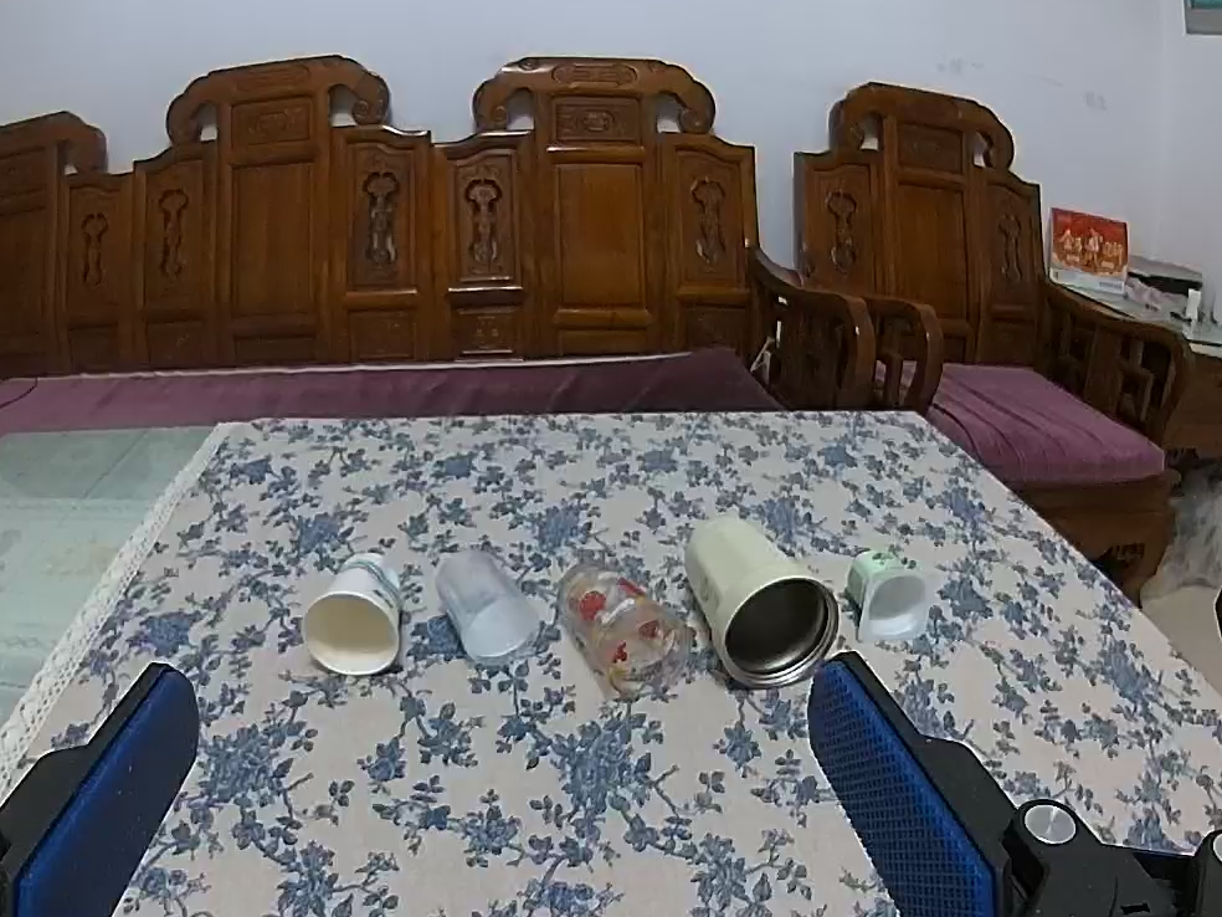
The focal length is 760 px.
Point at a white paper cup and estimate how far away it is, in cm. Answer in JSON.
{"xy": [352, 629], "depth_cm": 53.1}
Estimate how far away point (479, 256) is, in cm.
159.6
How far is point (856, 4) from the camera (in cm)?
142.9
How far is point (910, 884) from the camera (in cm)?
7.6
